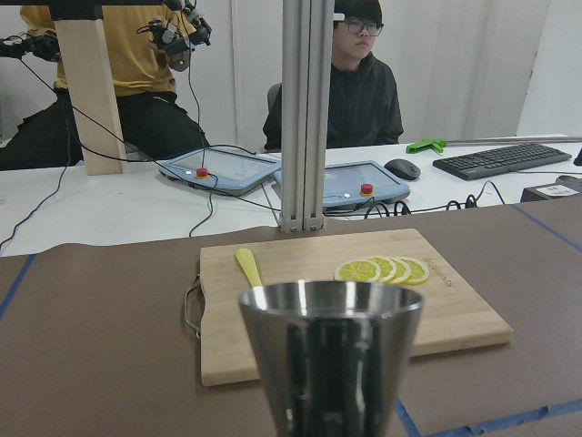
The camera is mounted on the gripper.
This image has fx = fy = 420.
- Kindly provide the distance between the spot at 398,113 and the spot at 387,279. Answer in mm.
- I'd say 1365 mm.
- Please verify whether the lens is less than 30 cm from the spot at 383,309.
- yes
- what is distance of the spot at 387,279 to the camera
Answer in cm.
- Approximately 51.8 cm.
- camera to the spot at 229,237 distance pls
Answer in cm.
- About 65.3 cm.
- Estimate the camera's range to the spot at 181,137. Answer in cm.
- The depth is 139.0 cm.
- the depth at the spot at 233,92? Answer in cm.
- Roughly 243.4 cm from the viewpoint.
